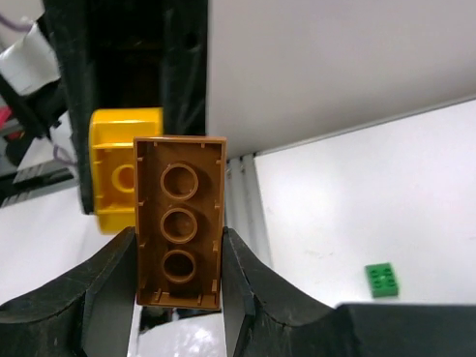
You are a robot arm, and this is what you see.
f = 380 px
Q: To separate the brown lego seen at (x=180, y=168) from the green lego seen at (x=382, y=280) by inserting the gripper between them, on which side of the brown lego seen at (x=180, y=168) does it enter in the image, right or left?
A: right
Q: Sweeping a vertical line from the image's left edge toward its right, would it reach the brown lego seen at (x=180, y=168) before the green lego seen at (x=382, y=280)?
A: yes
